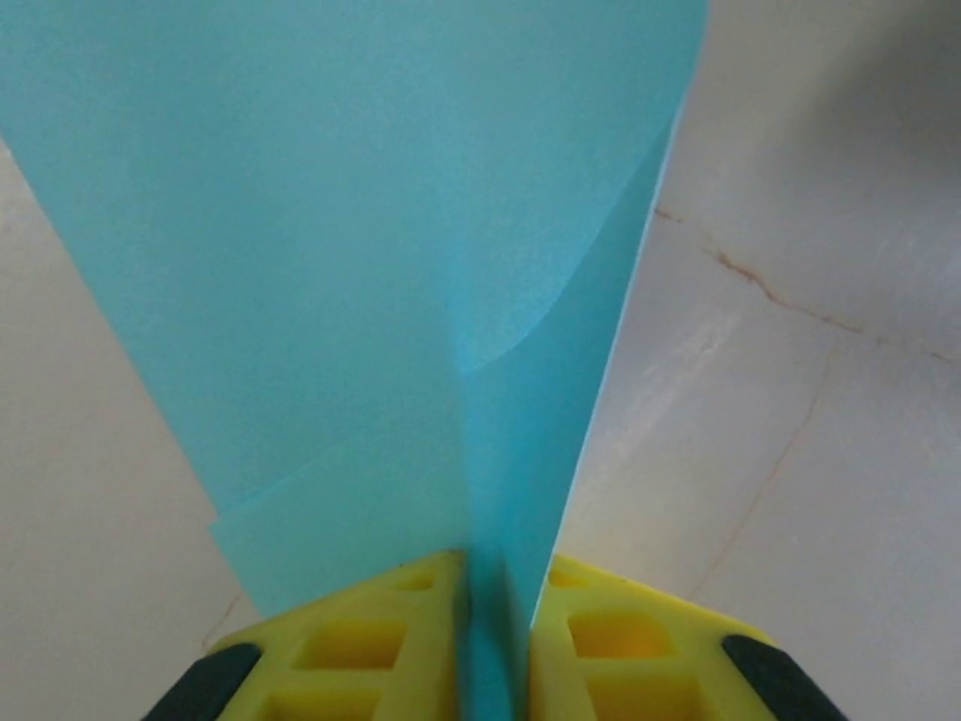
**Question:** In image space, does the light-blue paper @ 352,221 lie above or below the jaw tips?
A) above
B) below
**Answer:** A)

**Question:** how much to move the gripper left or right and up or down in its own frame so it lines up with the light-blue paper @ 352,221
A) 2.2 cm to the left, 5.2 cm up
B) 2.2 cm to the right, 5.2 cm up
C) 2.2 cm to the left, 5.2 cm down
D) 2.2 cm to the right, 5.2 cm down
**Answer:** A)

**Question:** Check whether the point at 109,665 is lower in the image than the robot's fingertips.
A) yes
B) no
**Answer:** A)

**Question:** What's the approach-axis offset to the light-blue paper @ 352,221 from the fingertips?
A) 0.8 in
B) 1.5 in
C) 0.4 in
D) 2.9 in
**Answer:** A)

